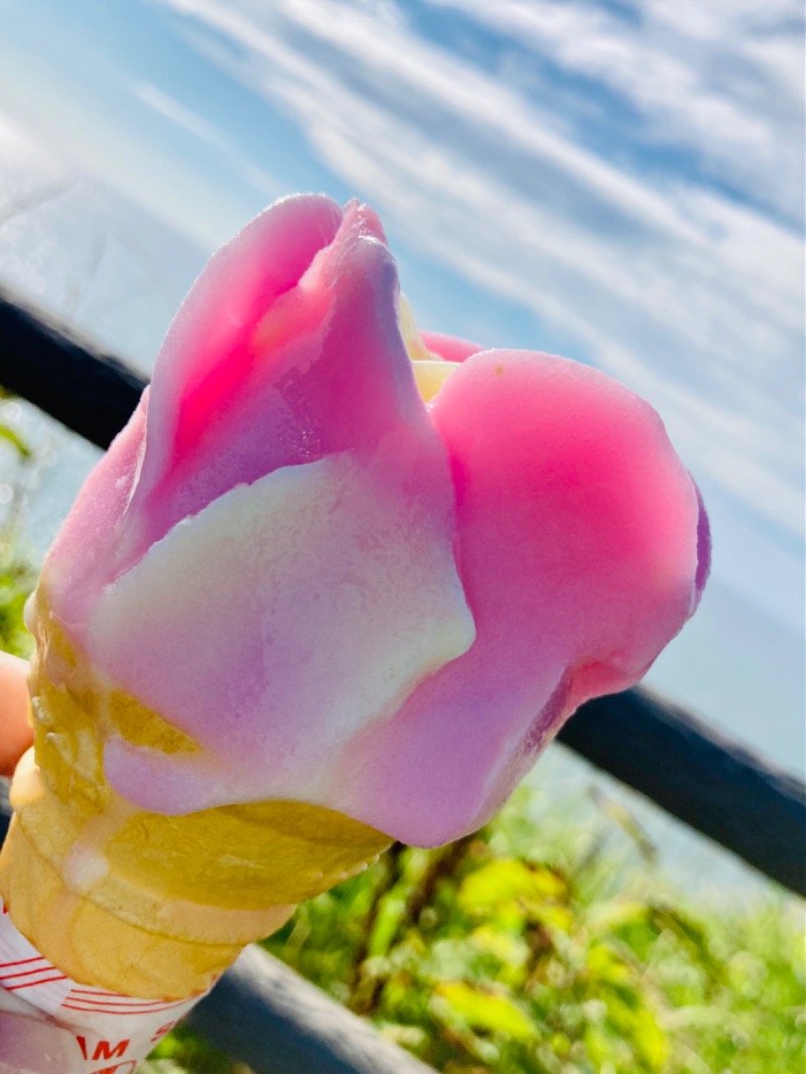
The pink ice cream swirl: how wide? Write numbers in words.
Answer: eight centimetres
Find the distance between the pink ice cream swirl and the camera. Write numbers in words.
Answer: nineteen centimetres
